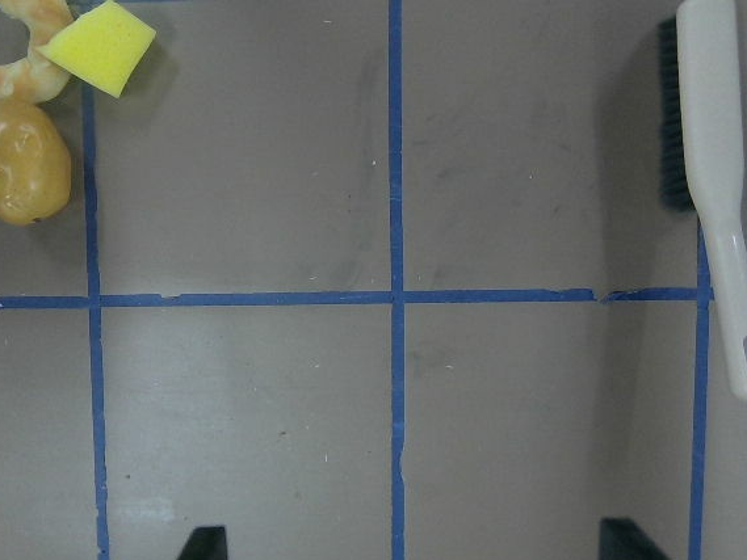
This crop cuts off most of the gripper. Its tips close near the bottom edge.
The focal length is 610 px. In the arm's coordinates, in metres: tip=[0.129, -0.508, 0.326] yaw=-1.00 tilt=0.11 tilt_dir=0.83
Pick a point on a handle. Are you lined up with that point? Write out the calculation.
Handle: pixel (745, 344)
Going straight down, the gripper lands at: (394, 388)
Offset right in the image ≈ 0.232 m
Offset up in the image ≈ 0.033 m
Image right, in the arm's axes = (cos(yaw), sin(yaw)) = (cos(-1.00), sin(-1.00)) = (0.540, -0.841)
Image up, in the arm's axes = (-sin(yaw), cos(yaw)) = (0.841, 0.540)
Move = offset right × image right + offset up × image up = 0.232 × (0.540, -0.841) + 0.033 × (0.841, 0.540) = (0.153, -0.177) m
Target = tip + move = (0.129, -0.508) + (0.153, -0.177) = (0.282, -0.685) m
Length of the move = √(0.153² + (-0.177)²) = 0.234 m
Lined up (within 0.02 m)? 0.234 ≥ 0.02, so no
